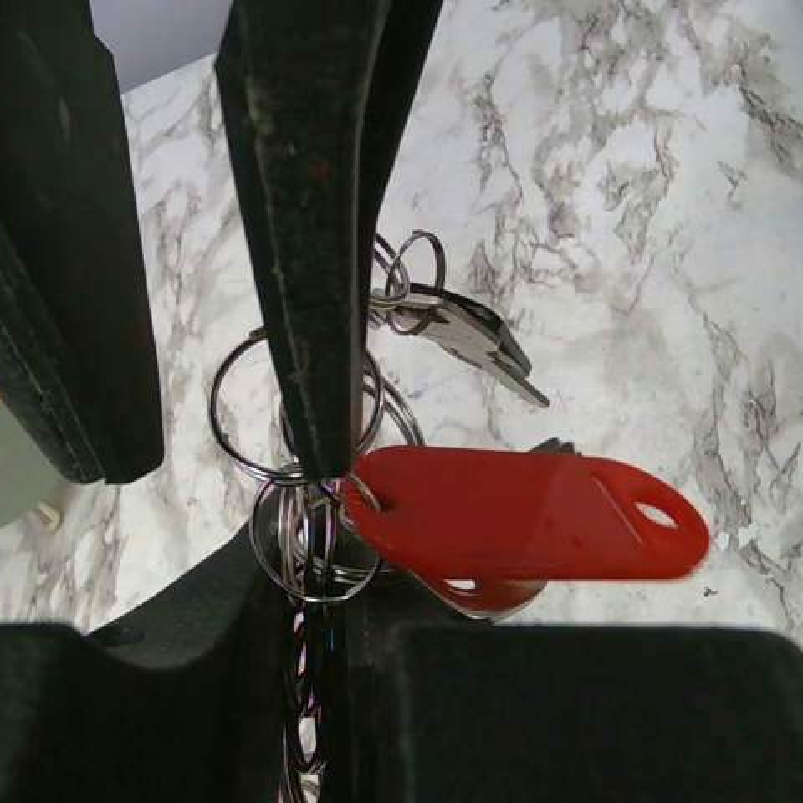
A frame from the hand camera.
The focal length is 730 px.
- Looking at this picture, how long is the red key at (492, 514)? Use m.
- 0.046 metres
